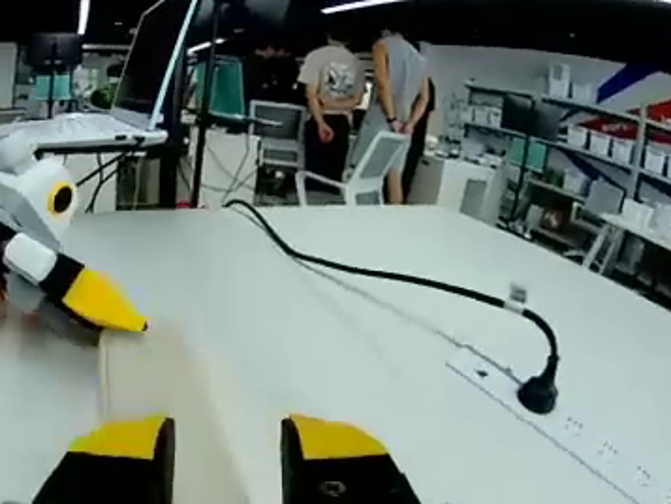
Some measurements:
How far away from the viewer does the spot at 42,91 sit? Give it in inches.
~110.8 inches

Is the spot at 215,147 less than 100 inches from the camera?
Yes

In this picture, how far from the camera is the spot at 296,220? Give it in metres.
~0.637 metres

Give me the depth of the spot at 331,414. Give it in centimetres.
~23.6 centimetres

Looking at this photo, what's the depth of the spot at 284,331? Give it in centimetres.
~31.9 centimetres

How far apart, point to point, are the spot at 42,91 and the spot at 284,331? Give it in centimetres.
~402.0 centimetres

